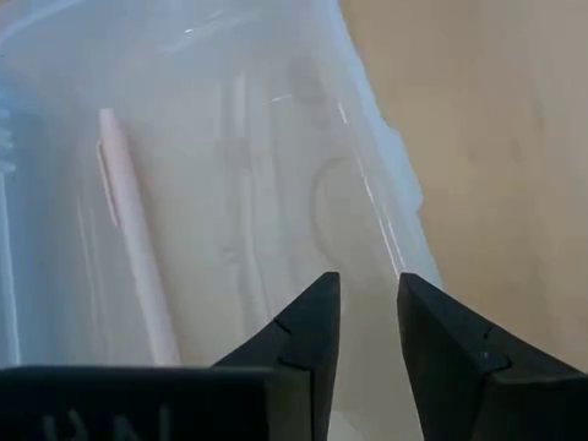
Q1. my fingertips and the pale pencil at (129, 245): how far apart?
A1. 10.4 centimeters from the fingertips.

